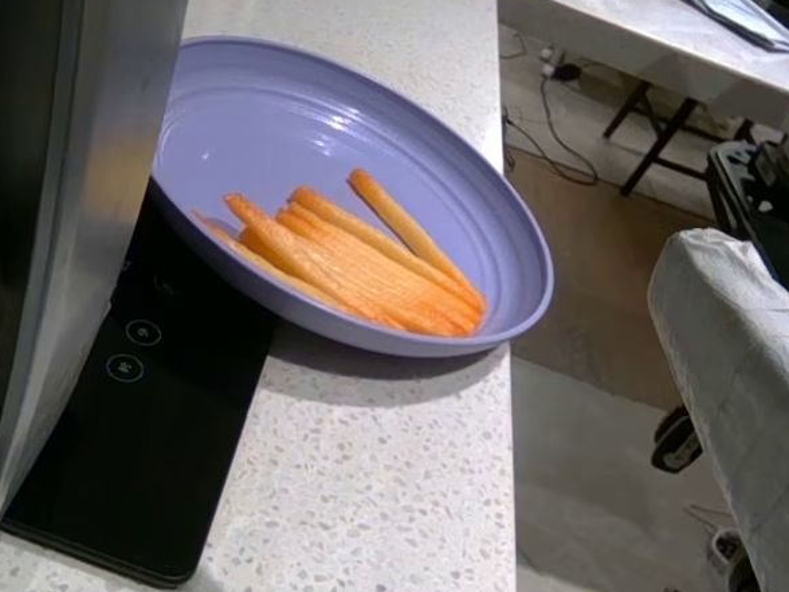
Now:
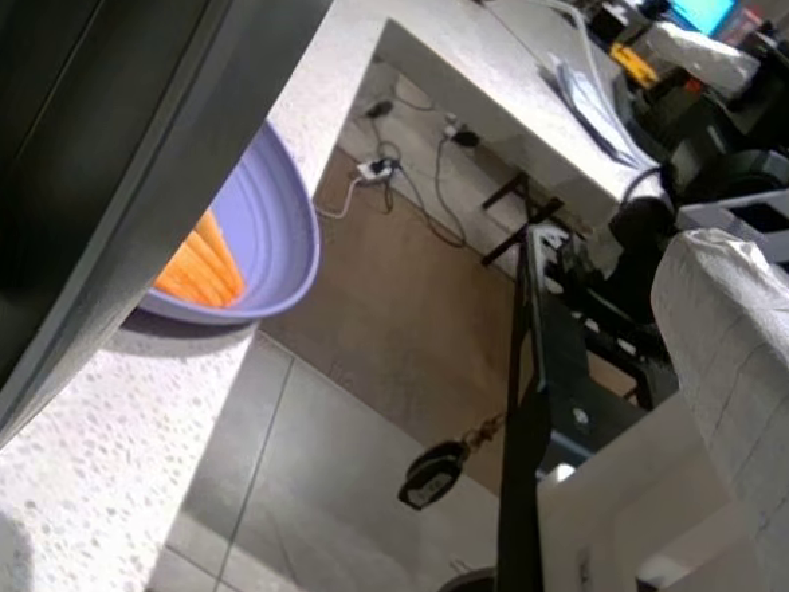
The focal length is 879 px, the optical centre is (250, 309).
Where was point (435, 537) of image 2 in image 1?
[660, 486]
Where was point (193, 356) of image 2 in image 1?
[465, 388]
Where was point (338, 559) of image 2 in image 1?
[567, 533]
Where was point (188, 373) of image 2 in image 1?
[467, 408]
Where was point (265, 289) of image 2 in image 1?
[505, 303]
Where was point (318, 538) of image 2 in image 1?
[542, 517]
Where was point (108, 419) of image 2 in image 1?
[414, 478]
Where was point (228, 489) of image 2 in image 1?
hidden
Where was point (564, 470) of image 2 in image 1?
out of view
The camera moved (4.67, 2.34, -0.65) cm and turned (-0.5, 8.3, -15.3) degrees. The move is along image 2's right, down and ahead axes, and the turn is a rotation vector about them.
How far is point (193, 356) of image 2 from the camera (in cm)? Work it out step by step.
In image 1: (465, 388)
Lens distortion: small
Without the rotation = (465, 388) rotated by (0.5, -8.3, 15.3) degrees = (309, 415)
Parallax in x = 309 - 193 = 116 px
Pixels from centre = 309 - 250 = 59 px
Depth = (focal length × move right - pixels from centre × move ahead) / parallax = (879 × 4.67 - 59 × (-0.65)) / 116 = (4104.93 - (-38.35)) / 116 = 4143.28 / 116 = 35.7 cm
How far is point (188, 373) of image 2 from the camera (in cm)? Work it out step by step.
In image 1: (467, 408)
Lens distortion: small
Without the rotation = (467, 408) rotated by (0.5, -8.3, 15.3) degrees = (305, 434)
Parallax in x = 305 - 188 = 117 px
Pixels from centre = 305 - 250 = 55 px
Depth = (focal length × move right - pixels from centre × move ahead) / parallax = (879 × 4.67 - 55 × (-0.65)) / 117 = (4104.93 - (-35.75)) / 117 = 4140.68 / 117 = 35.4 cm
